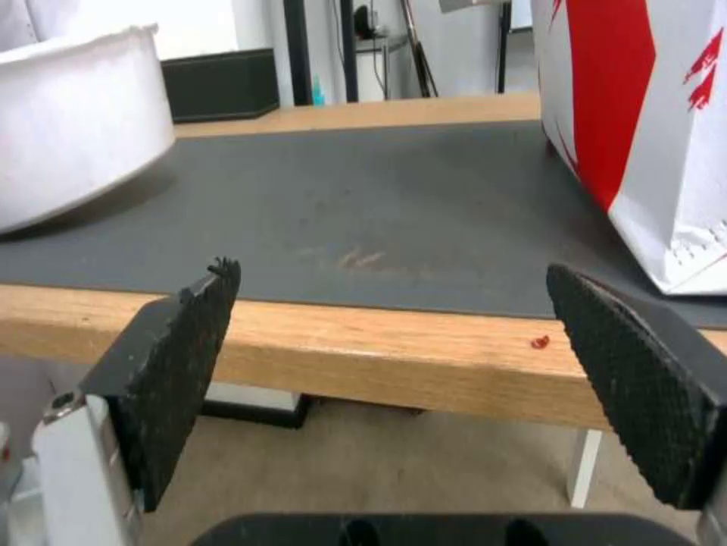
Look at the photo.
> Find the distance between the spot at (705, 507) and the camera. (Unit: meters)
Looks like 0.074 m.
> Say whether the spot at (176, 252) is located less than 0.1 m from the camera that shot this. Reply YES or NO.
NO
